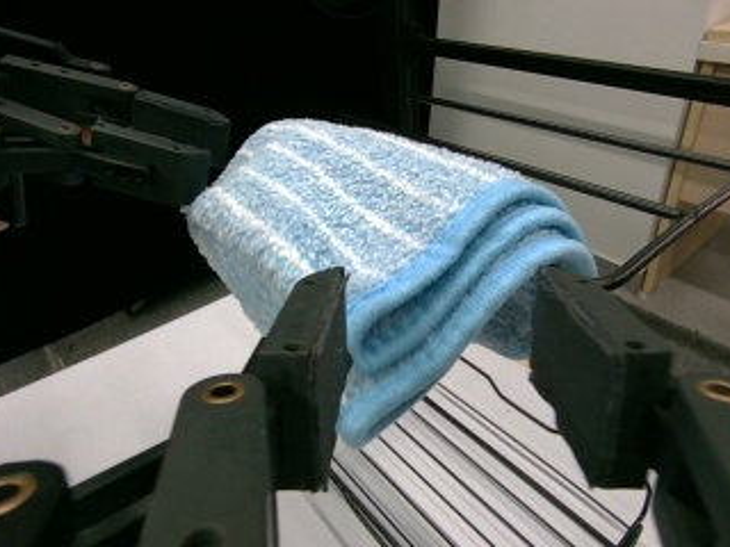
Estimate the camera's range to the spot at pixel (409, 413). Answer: 16.8 in
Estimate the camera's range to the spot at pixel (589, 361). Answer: 2.7 in
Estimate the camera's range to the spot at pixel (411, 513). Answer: 13.9 in
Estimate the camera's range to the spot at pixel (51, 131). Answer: 7.0 in
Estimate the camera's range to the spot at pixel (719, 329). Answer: 51.5 in
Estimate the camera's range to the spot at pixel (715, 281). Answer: 58.2 in
